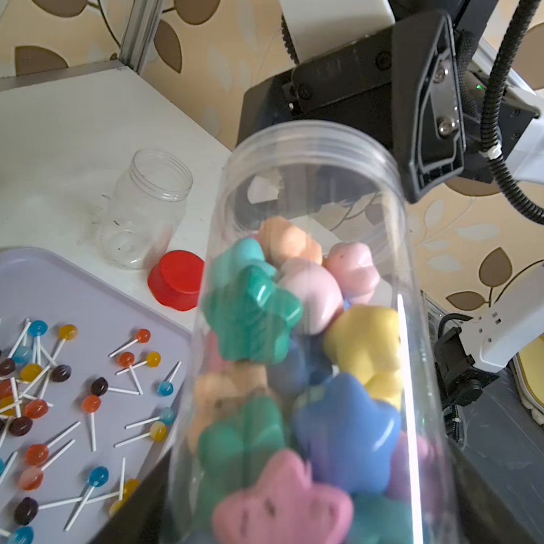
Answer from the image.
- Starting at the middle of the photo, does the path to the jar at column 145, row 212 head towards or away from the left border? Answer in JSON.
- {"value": "towards"}
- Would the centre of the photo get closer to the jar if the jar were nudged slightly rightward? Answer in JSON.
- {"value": "yes"}
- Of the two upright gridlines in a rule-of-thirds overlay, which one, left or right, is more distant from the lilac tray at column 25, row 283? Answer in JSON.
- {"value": "right"}
